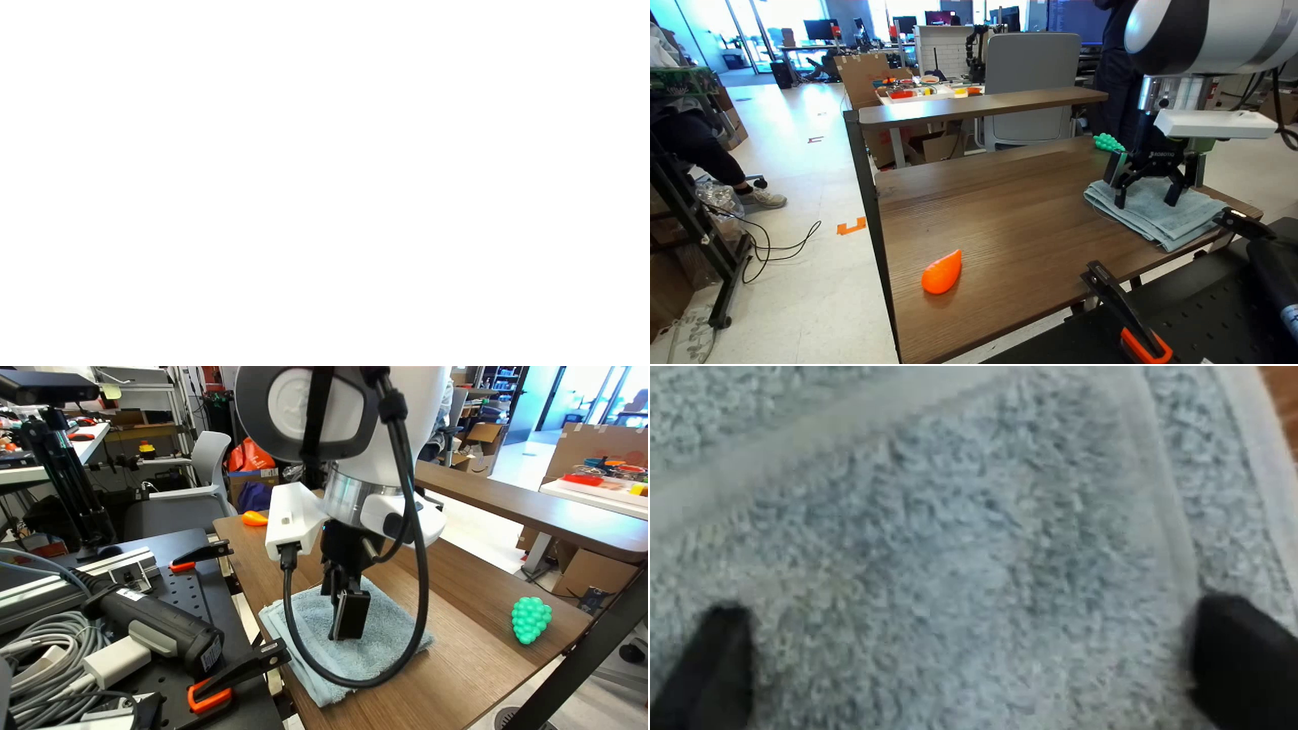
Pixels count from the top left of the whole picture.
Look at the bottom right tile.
Input: Where along the depth axis is the point at [920, 705], counting from the camera? Answer in centimeters. Tell me briefly.
Output: Its depth is about 15.2 cm.
Input: How far does the camera sit from the point at [992, 663]? Answer in centimeters. Tell me briefly.
Output: Around 15.3 cm.
Input: Depth of the point at [809, 566] from the viewer? Answer in centimeters. Tell me briefly.
Output: Somewhere near 14.6 cm.
